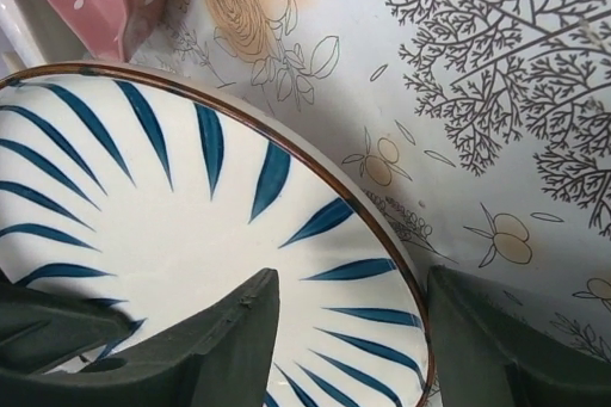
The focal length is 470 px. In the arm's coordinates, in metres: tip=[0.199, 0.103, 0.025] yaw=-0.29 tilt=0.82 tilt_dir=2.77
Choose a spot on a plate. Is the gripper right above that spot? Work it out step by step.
Plate: at (139, 191)
Spot straight below the gripper: (370, 265)
Offset right in the image ~ -0.083 m
Offset up in the image ~ 0.001 m
Image right, in the arm's axes = (cos(yaw), sin(yaw)) = (cos(-0.29), sin(-0.29)) = (0.958, -0.286)
Image up, in the arm's axes = (-sin(yaw), cos(yaw)) = (0.286, 0.958)
Move = offset right * image right + offset up * image up = -0.083 * (0.958, -0.286) + 0.001 * (0.286, 0.958) = (-0.079, 0.025) m
New position = tip + move = (0.199, 0.103) + (-0.079, 0.025) = (0.120, 0.128) m
Length of the move = sqrt((-0.079)**2 + 0.025**2) = 0.083 m
Lined up (within 0.02 m)? 0.083 >= 0.02, so no
